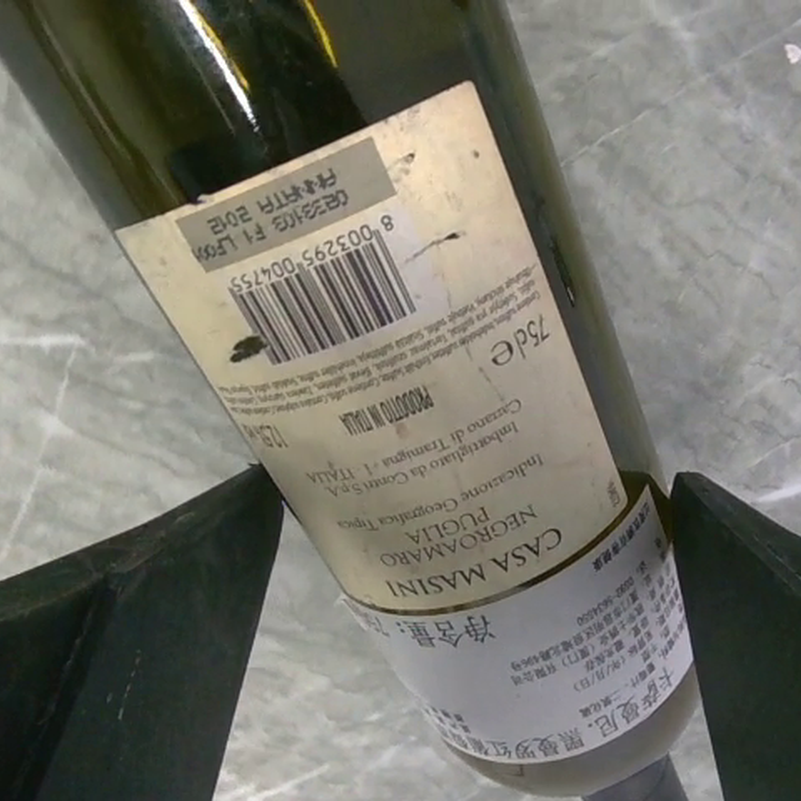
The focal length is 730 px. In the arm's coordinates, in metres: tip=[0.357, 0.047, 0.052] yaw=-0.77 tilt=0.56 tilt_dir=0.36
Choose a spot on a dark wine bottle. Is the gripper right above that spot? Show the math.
Dark wine bottle: at (302, 141)
Going straight down, the gripper lands at: (472, 488)
Offset right in the picture: about -0.027 m
Offset up in the picture: about 0.068 m
Picture right, in the arm's axes = (cos(yaw), sin(yaw)) = (cos(-0.77), sin(-0.77)) = (0.718, -0.696)
Picture up, in the arm's axes = (-sin(yaw), cos(yaw)) = (0.696, 0.718)
Move = offset right * picture right + offset up * picture up = -0.027 * (0.718, -0.696) + 0.068 * (0.696, 0.718) = (0.028, 0.068) m
Target = tip + move = (0.357, 0.047) + (0.028, 0.068) = (0.385, 0.115) m
Length of the move = sqrt(0.028^2 + 0.068^2) = 0.074 m
Lined up (within 0.02 m)? 0.074 >= 0.02, so no
